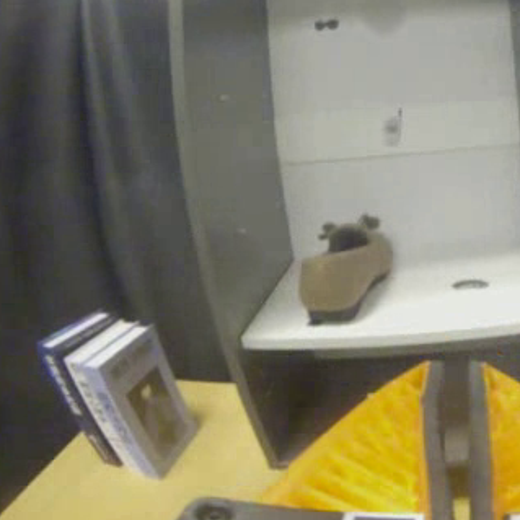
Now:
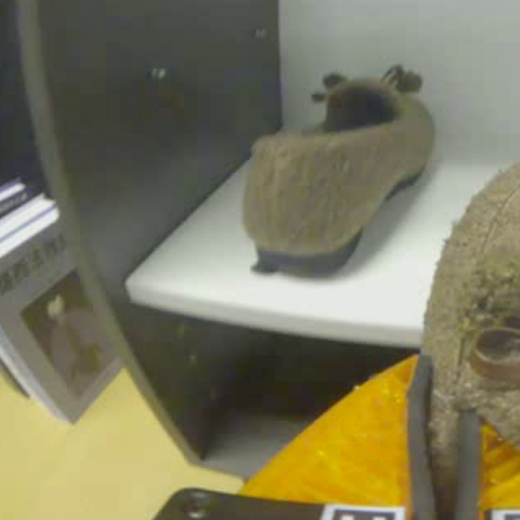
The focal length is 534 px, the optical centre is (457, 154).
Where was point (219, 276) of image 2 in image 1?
[291, 329]
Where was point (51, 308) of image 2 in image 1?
[144, 393]
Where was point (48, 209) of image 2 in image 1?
[136, 325]
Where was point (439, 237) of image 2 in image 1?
[407, 299]
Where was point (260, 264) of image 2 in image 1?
[312, 321]
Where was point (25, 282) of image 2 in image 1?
[128, 374]
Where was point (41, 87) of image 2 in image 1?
[201, 239]
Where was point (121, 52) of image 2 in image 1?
[226, 220]
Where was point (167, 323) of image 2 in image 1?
[257, 368]
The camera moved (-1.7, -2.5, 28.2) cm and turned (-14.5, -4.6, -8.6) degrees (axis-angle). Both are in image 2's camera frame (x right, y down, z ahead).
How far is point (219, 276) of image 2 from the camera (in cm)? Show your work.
In image 1: (291, 329)
Lens distortion: too large to triangulate
Estimated depth ≈ 25.2 cm
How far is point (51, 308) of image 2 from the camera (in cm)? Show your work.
In image 1: (144, 393)
Lens distortion: too large to triangulate
Estimated depth ≈ 39.9 cm
